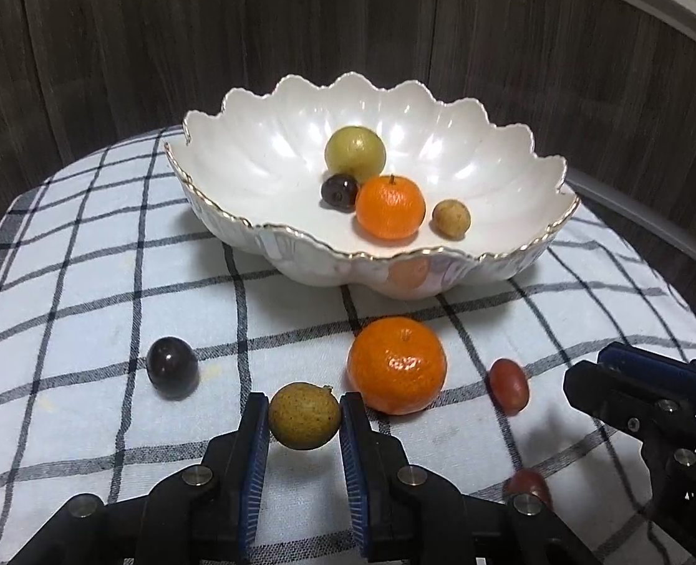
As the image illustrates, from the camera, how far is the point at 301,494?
13.6 centimetres

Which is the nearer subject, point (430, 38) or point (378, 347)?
point (378, 347)

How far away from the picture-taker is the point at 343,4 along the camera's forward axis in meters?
0.532

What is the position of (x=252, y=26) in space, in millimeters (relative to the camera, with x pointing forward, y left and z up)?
(624, 173, 517)

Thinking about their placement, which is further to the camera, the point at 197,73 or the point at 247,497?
the point at 197,73

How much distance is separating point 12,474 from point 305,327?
0.575ft

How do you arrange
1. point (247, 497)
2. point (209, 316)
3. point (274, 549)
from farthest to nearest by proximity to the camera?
point (209, 316), point (274, 549), point (247, 497)

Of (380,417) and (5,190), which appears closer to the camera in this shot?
(380,417)

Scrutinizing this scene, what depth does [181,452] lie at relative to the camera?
142 mm

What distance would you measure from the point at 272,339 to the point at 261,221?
0.096 m

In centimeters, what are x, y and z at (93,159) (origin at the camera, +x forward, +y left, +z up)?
(33.9, 27.6, 14.2)

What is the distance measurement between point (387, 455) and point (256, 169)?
0.267m

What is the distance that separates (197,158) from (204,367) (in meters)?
0.147

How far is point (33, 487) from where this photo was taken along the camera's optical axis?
11.0 cm

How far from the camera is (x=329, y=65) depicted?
624 millimetres

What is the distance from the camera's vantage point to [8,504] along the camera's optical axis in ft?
0.323

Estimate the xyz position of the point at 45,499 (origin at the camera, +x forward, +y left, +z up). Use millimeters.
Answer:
(108, 131, -95)

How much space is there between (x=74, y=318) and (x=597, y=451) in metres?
0.304

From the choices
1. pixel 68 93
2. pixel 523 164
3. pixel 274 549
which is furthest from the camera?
pixel 68 93

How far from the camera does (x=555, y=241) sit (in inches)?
11.17

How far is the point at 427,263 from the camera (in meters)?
0.154

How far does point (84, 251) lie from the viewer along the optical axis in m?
0.230

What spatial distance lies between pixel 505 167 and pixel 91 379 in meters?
0.334
